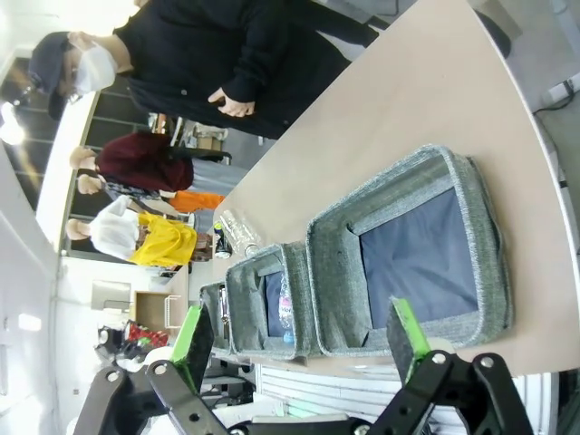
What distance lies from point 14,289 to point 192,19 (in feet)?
12.41

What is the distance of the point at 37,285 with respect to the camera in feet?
12.02

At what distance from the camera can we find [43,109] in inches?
187.43

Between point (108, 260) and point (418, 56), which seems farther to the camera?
point (108, 260)

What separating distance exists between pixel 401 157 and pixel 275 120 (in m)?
0.54

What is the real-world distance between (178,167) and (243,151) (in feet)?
5.95

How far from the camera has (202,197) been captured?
8.456 ft

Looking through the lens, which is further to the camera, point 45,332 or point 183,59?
point 45,332

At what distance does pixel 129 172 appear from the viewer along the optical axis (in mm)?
2004

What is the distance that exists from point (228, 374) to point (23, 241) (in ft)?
9.84

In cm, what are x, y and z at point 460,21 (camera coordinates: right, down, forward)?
(26.2, -31.4, 38.7)

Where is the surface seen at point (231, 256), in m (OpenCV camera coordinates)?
(-0.202, 0.109, 1.108)

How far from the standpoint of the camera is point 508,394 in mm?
71

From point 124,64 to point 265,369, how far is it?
1.10 meters

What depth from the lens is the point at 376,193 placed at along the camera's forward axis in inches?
17.77

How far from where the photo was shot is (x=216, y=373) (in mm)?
2499

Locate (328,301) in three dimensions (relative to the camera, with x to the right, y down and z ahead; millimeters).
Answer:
(63, 126, 528)

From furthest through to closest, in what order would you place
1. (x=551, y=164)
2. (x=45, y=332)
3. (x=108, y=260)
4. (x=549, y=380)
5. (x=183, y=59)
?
(x=108, y=260), (x=45, y=332), (x=183, y=59), (x=549, y=380), (x=551, y=164)

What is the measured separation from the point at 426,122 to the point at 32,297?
15.972 feet

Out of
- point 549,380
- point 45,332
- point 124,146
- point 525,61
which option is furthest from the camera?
point 45,332

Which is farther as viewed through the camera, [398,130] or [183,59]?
[183,59]

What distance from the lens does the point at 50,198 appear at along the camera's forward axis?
4.71 metres

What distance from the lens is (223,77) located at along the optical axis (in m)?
0.80
